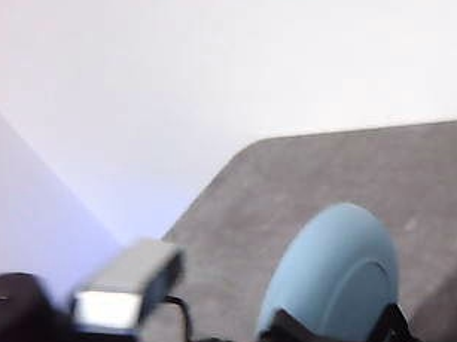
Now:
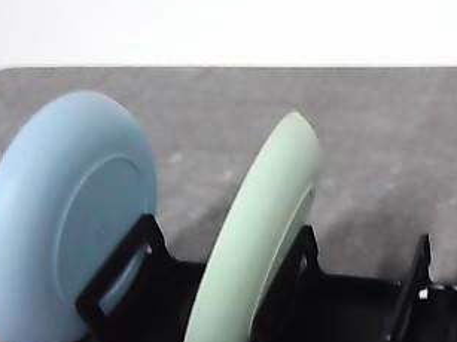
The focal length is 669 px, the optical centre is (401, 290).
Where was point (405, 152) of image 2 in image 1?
out of view
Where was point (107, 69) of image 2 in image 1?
[345, 133]
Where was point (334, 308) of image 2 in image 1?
out of view
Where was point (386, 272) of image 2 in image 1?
out of view
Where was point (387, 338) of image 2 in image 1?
out of view
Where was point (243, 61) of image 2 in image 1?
out of view
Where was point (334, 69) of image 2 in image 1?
out of view
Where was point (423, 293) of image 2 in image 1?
out of view
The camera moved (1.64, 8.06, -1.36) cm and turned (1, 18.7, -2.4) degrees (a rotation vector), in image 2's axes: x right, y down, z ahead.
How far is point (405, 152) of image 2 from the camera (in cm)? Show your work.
Match in image 1: out of view, so can't triangulate
Depth by eye ≈ 69.6 cm
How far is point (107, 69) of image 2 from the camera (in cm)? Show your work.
Match in image 1: (345, 133)
Lens distortion: small
With the camera's turn undone = (345, 133) rotated by (-1, -18.7, 2.4) degrees = (118, 125)
Parallax in y = 125 − 69 = 56 px
Pixels from centre = 125 − 290 = -165 px
Depth = (focal length × move down − pixels from centre × move ahead) / parallax = (669 × 8.06 − (-165) × (-1.36)) / 56 = (5392.14 − 224.4) / 56 = 5167.74 / 56 = 92.3 cm
